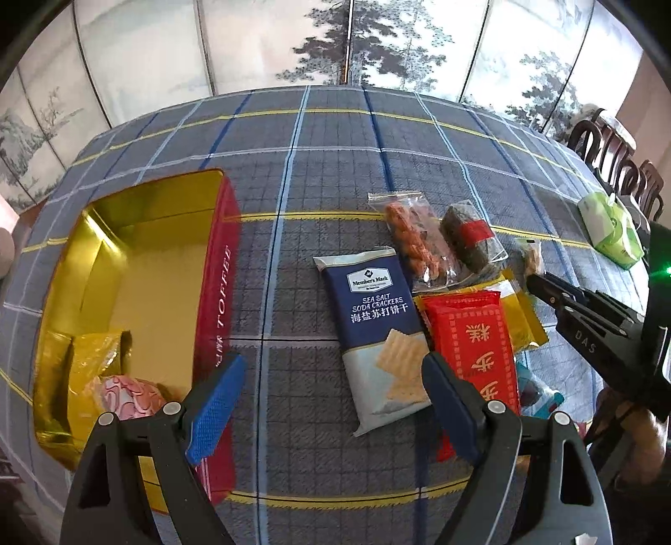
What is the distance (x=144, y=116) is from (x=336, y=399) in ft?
2.062

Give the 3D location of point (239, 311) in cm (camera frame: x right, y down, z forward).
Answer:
(-6.8, 1.9, 17.5)

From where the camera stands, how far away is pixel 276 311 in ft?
0.580

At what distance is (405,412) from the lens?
0.134m

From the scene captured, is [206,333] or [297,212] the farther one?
[297,212]

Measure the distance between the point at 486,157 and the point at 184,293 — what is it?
40.3cm

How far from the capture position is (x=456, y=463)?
0.425 ft

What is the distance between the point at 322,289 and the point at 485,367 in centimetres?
12.5

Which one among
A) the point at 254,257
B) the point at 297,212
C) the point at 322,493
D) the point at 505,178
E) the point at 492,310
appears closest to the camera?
the point at 322,493

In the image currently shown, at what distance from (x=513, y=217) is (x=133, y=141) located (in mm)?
592

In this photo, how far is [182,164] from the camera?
0.255m

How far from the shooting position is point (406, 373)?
145mm

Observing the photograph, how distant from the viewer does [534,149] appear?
1.125 ft

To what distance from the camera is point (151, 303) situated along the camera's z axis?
0.174m

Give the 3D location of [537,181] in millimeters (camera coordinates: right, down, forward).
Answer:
(315, -162, 285)

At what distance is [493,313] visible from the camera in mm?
150

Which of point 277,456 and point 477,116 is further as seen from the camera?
point 477,116
